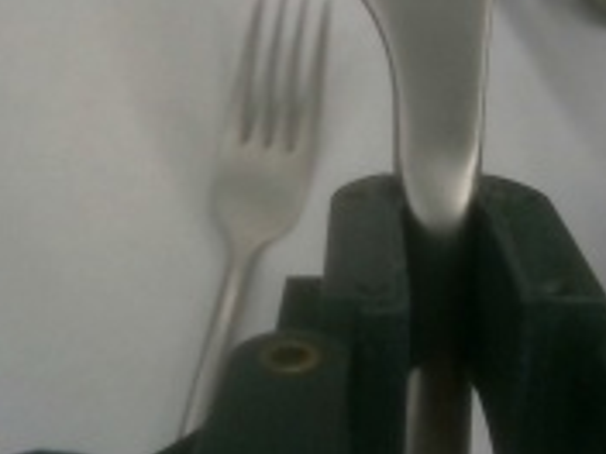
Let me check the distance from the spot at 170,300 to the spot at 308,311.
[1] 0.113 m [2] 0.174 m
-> [1]
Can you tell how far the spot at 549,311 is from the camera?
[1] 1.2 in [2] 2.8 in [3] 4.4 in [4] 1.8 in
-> [2]
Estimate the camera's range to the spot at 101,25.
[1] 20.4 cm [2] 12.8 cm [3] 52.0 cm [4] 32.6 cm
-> [1]
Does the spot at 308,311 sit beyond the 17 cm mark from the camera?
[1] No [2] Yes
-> [1]
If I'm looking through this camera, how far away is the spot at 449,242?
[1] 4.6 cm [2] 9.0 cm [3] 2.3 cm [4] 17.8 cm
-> [2]
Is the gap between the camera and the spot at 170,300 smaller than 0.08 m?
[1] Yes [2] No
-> [2]
